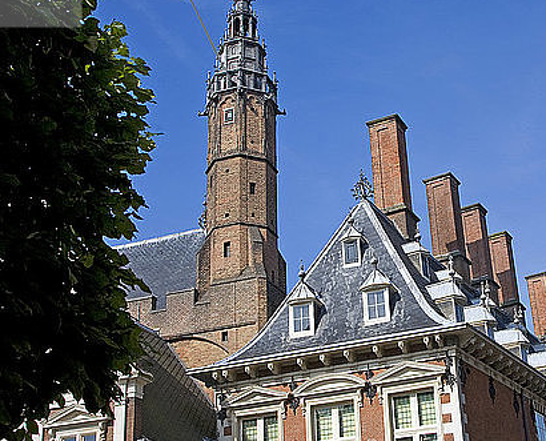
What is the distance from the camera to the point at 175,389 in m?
24.2

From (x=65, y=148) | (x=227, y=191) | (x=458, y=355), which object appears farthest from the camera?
(x=227, y=191)

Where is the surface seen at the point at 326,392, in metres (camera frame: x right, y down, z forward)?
(1.50, 4.78, 21.45)

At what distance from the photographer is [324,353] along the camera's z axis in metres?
21.4

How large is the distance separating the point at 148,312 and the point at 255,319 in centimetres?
649

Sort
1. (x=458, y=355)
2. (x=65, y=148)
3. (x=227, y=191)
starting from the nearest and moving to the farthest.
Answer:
1. (x=65, y=148)
2. (x=458, y=355)
3. (x=227, y=191)

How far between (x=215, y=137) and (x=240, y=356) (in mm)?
20487

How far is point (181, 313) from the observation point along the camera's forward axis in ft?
128

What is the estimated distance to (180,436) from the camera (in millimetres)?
22729

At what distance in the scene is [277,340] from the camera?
76.7ft

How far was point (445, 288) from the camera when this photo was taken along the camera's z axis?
23617 millimetres

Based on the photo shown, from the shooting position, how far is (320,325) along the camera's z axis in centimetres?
2313

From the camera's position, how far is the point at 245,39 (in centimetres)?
4421

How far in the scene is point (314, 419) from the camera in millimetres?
21595

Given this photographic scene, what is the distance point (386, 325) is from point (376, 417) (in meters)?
2.59

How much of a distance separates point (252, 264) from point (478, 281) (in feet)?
37.2

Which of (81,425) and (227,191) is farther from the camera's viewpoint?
(227,191)

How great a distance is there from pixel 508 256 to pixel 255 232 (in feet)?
41.9

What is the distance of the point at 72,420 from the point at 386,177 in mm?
14651

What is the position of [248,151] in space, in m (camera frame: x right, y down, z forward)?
(-1.28, -3.61, 40.82)

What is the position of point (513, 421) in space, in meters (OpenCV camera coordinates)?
(7.32, 6.12, 23.40)

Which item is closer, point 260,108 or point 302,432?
point 302,432

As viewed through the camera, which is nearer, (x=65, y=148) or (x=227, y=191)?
(x=65, y=148)
